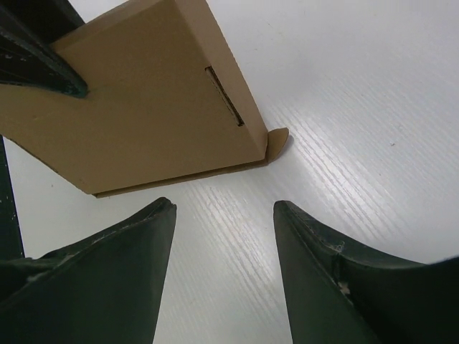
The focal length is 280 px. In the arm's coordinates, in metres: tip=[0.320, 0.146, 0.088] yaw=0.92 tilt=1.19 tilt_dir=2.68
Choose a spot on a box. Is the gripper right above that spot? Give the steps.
Box: at (168, 115)
Going straight down, the gripper lands at: (268, 220)
Gap right in the picture: about -0.049 m
Gap up in the picture: about 0.068 m
Picture right, in the arm's axes = (cos(yaw), sin(yaw)) = (cos(0.92), sin(0.92)) = (0.606, 0.796)
Picture up, in the arm's axes = (-sin(yaw), cos(yaw)) = (-0.796, 0.606)
Move = gap right * picture right + gap up * picture up = -0.049 * (0.606, 0.796) + 0.068 * (-0.796, 0.606) = (-0.084, 0.002) m
New position = tip + move = (0.320, 0.146) + (-0.084, 0.002) = (0.236, 0.148) m
Distance to move = sqrt((-0.084)^2 + 0.002^2) = 0.084 m
Lined up (within 0.02 m)? 0.084 >= 0.02, so no
